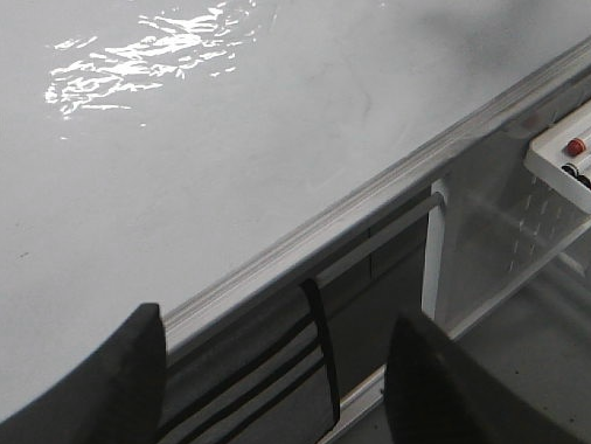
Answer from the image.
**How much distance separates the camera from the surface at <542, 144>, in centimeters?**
around 53.8 centimeters

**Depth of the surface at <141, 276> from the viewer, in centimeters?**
around 30.2 centimeters

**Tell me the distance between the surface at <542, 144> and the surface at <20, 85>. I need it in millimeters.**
around 449 millimeters

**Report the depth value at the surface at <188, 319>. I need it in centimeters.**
around 31.6 centimeters

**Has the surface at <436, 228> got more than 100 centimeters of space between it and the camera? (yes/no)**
no

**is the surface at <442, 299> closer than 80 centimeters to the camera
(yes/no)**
yes

